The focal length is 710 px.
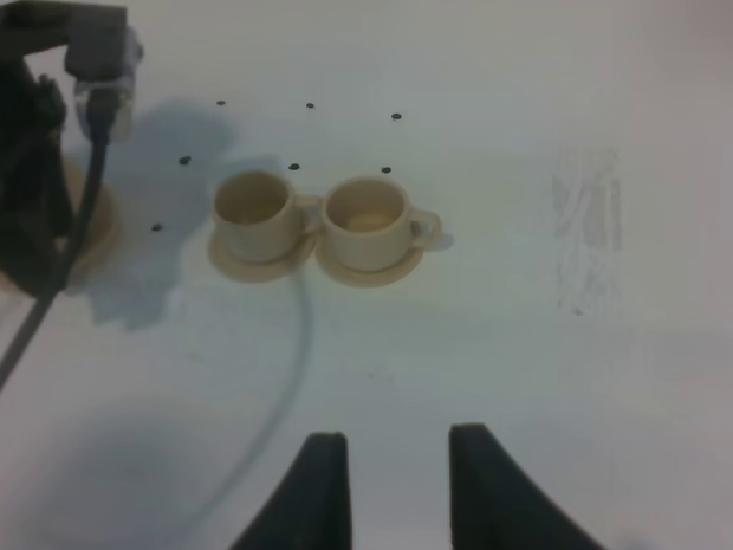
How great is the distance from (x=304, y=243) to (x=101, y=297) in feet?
0.424

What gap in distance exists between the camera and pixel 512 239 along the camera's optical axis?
433 millimetres

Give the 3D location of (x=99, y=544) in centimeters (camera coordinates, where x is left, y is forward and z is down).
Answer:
(12.6, 33.7, 12.7)

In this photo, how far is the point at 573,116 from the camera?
50.0 cm

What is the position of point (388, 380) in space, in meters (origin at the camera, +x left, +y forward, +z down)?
(-0.012, 0.378, 0.056)

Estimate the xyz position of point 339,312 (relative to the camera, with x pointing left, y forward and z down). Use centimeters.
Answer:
(1.5, 41.1, 2.2)

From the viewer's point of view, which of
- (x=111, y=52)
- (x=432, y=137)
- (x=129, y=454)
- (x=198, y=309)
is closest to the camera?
(x=111, y=52)

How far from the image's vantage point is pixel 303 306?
41.6 cm

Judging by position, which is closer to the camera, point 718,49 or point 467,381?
point 467,381

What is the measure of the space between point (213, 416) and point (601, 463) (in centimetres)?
19.5

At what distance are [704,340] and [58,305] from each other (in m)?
0.369

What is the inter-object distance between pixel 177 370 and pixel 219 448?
5.7 centimetres

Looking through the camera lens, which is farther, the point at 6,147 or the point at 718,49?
the point at 718,49

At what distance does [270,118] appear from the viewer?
53.5cm

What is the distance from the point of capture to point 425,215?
41.6 centimetres

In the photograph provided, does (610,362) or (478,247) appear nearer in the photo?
(610,362)

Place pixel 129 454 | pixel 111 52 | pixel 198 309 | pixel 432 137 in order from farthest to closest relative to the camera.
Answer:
pixel 432 137 → pixel 198 309 → pixel 129 454 → pixel 111 52

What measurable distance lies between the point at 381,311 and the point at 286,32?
12.27 inches

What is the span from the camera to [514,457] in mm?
101

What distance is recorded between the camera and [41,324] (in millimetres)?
429

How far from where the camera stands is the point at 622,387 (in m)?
0.362

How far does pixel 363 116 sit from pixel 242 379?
23.0 cm

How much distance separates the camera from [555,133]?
49.1 cm
